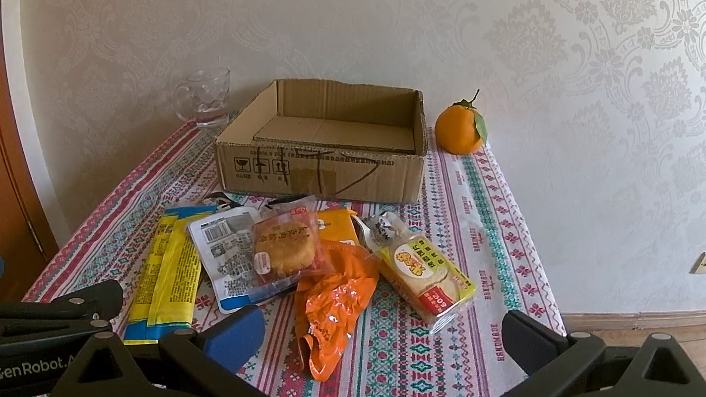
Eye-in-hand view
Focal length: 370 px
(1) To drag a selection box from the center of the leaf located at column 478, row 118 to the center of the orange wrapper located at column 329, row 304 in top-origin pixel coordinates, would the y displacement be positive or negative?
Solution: positive
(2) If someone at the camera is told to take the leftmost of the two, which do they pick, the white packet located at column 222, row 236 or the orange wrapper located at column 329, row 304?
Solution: the white packet
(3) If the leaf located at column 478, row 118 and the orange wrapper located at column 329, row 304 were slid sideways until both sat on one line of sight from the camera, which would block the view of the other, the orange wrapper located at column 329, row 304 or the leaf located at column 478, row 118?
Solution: the orange wrapper
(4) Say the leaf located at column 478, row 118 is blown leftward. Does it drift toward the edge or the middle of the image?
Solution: the middle
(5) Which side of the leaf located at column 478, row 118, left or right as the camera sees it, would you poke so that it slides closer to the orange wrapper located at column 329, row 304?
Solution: right
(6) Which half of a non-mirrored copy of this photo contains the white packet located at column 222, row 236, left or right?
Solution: left
